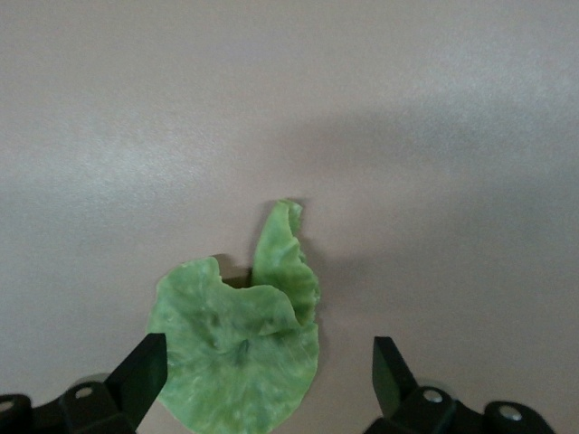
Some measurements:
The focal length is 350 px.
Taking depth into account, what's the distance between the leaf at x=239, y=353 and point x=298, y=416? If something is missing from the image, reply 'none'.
0.059 m

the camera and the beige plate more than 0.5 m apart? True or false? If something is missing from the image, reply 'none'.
none

